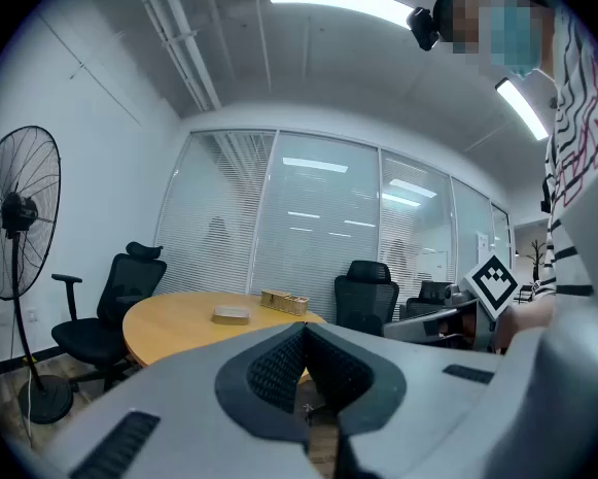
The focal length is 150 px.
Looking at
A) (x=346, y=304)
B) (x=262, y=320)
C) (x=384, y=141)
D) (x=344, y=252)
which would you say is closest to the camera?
(x=262, y=320)

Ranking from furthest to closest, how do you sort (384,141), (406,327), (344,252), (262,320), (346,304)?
(384,141), (344,252), (346,304), (262,320), (406,327)

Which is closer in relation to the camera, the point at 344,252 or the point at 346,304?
the point at 346,304

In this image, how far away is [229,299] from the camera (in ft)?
3.388

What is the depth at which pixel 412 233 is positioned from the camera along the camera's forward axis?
1.422 metres

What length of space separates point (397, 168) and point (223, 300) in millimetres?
2143

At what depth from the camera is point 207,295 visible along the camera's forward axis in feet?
3.321

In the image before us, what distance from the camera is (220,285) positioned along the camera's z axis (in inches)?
50.97

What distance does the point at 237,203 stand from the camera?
142.1 cm

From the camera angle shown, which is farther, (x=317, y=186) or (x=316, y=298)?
(x=317, y=186)

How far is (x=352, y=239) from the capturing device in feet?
4.552

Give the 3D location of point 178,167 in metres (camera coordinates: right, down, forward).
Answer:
(-1.418, -0.859, 1.501)

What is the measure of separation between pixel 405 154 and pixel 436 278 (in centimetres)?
152.7

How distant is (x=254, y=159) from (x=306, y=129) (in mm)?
666

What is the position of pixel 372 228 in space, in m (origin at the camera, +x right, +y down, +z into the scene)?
(0.702, -0.114, 1.409)

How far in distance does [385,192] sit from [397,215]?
28.1cm

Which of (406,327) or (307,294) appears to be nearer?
(406,327)

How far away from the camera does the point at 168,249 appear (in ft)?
4.417

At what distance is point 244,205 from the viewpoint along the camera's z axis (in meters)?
1.418

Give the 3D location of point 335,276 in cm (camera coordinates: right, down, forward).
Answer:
(31.9, 32.9, 133.3)

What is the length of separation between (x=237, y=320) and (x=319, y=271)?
33.13 inches

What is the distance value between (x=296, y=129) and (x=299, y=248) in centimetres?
132.0

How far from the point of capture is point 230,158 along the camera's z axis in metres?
1.509
